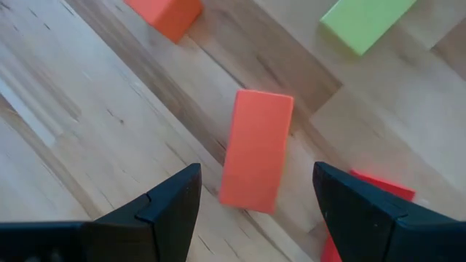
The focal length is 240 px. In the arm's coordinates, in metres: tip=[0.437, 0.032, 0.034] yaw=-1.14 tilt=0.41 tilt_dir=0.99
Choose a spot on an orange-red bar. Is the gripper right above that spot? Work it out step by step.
Orange-red bar: at (256, 150)
Spot straight below the gripper: (263, 168)
Offset right in the image: about -0.003 m
Offset up in the image: about 0.009 m
Image right, in the arm's axes = (cos(yaw), sin(yaw)) = (cos(-1.14), sin(-1.14)) = (0.418, -0.909)
Image up, in the arm's axes = (-sin(yaw), cos(yaw)) = (0.909, 0.418)
Move = offset right * image right + offset up * image up = -0.003 * (0.418, -0.909) + 0.009 * (0.909, 0.418) = (0.007, 0.006) m
Goal = tip + move = (0.437, 0.032) + (0.007, 0.006) = (0.444, 0.038) m
Distance to move = sqrt(0.007^2 + 0.006^2) = 0.009 m
Lined up (within 0.02 m)? 0.009 < 0.02, so yes
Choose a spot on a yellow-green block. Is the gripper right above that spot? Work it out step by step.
Yellow-green block: at (364, 22)
Spot straight below the gripper: (263, 168)
Offset right in the image: about 0.050 m
Offset up in the image: about 0.076 m
Image right, in the arm's axes = (cos(yaw), sin(yaw)) = (cos(-1.14), sin(-1.14)) = (0.418, -0.909)
Image up, in the arm's axes = (-sin(yaw), cos(yaw)) = (0.909, 0.418)
Move = offset right * image right + offset up * image up = 0.050 * (0.418, -0.909) + 0.076 * (0.909, 0.418) = (0.090, -0.014) m
Goal = tip + move = (0.437, 0.032) + (0.090, -0.014) = (0.527, 0.018) m
Distance to move = sqrt(0.090^2 + (-0.014)^2) = 0.091 m
Lined up (within 0.02 m)? 0.091 >= 0.02, so no
